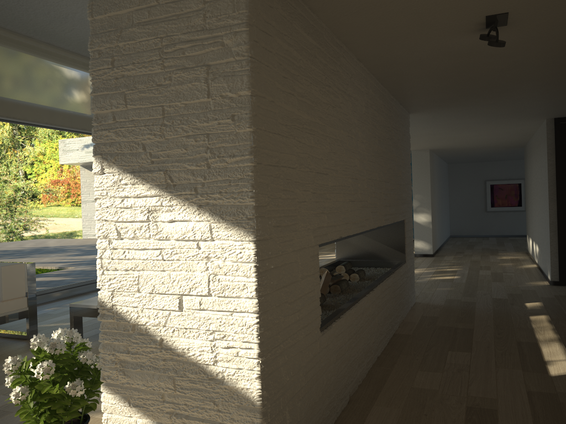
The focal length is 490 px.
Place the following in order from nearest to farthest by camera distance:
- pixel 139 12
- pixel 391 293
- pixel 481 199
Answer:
pixel 139 12 < pixel 391 293 < pixel 481 199

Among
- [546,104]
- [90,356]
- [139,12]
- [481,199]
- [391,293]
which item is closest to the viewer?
[139,12]

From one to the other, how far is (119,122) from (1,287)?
2.75m

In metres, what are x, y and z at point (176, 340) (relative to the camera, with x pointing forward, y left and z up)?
(1.77, 0.39, -0.49)

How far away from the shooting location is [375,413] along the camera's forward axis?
97.5 inches

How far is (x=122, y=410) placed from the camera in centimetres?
187

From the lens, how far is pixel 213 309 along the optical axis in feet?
5.60

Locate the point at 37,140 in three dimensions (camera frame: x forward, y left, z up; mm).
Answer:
(5701, 2858, 759)

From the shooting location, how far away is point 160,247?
5.86ft

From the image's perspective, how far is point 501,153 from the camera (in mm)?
10194

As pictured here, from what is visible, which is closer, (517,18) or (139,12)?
(139,12)

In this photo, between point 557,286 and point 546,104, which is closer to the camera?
point 546,104

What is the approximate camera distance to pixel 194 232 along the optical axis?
1.73 m

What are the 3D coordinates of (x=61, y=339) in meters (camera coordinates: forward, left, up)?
(2.11, 0.95, -0.57)

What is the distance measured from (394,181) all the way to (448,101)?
3.38 ft

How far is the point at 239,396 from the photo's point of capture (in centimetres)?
168

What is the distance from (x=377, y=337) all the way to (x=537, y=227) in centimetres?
490

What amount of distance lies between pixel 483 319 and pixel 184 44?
11.9 feet

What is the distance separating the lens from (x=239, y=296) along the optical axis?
1670 millimetres

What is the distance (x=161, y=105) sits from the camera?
1.78 meters

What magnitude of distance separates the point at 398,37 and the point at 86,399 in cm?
237

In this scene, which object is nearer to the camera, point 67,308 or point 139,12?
point 139,12

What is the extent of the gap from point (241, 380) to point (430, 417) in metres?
1.22
